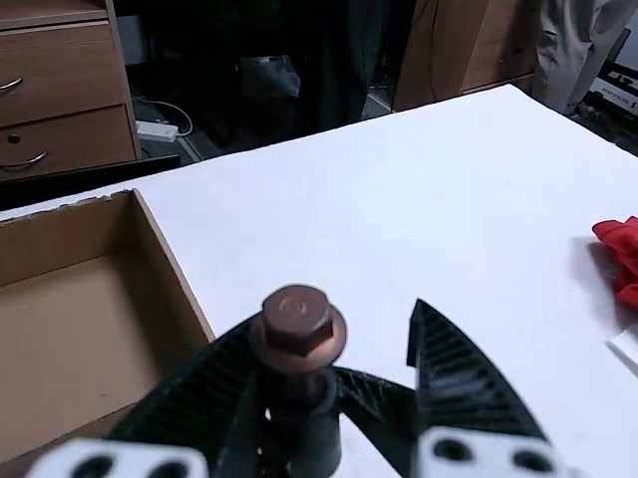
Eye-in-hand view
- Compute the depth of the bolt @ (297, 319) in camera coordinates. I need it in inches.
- ~3.9 in
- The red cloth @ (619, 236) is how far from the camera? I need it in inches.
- ~13.6 in
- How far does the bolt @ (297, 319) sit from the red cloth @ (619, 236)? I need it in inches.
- ~13.5 in
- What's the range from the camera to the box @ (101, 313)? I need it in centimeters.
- ~27.9 cm
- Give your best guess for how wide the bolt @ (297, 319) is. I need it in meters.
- ~0.015 m
